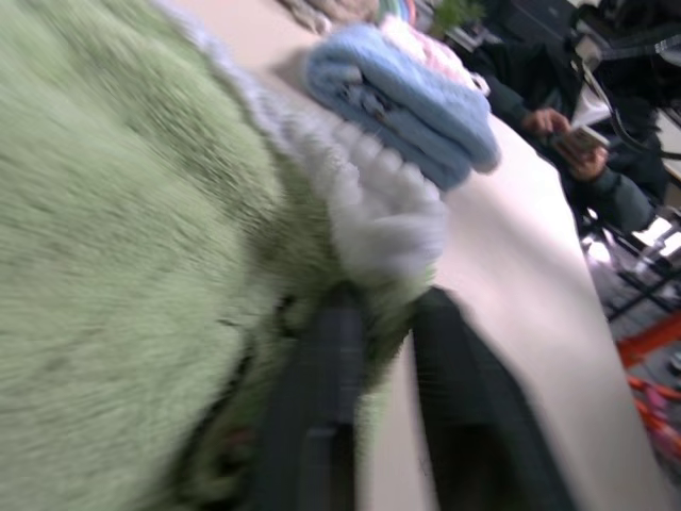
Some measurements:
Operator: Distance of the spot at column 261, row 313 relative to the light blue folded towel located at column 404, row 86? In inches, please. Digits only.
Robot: 9.4
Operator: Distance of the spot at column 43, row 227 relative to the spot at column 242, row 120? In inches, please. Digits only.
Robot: 2.3
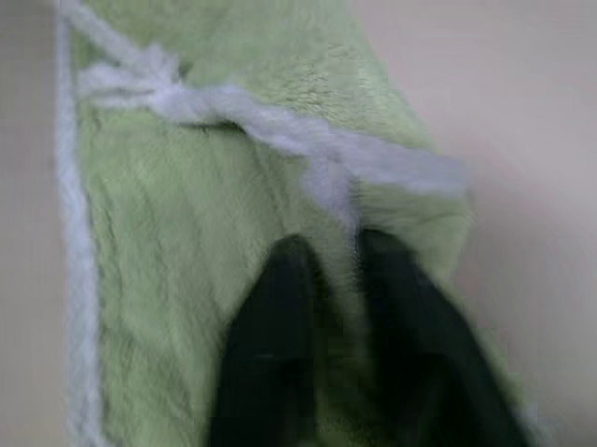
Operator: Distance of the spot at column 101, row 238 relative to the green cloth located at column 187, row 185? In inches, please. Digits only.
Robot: 1.1
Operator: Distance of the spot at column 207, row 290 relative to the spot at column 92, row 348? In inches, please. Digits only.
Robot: 1.1
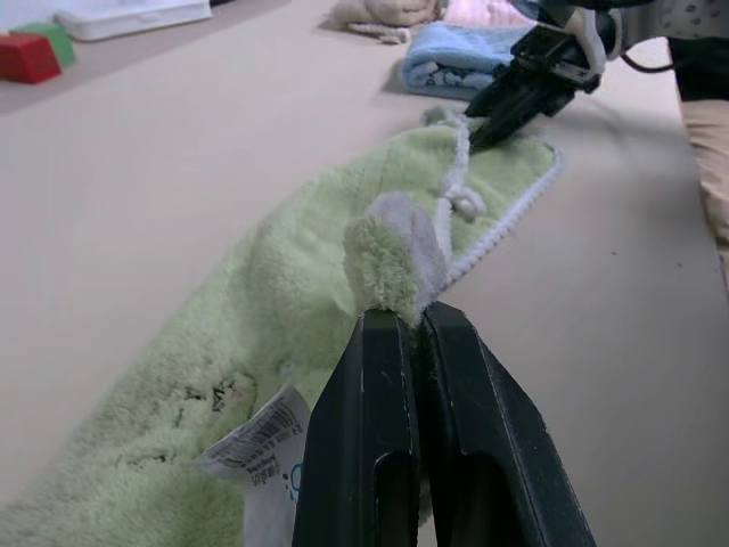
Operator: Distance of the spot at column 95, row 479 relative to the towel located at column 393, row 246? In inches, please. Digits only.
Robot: 5.1
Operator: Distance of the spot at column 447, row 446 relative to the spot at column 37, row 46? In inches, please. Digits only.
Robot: 22.9
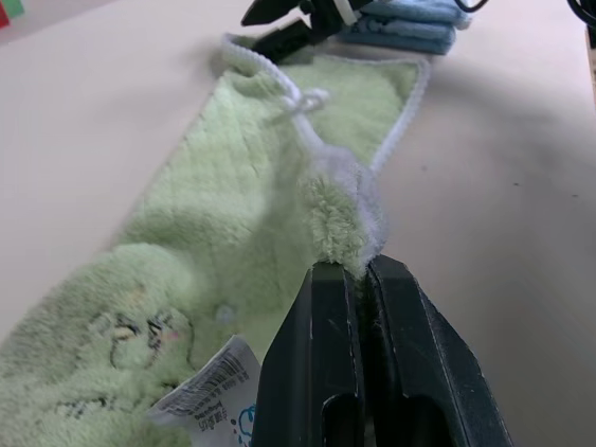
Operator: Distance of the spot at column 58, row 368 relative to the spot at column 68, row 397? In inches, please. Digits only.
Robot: 0.6
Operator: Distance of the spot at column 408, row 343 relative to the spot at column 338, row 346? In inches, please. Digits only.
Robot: 0.4
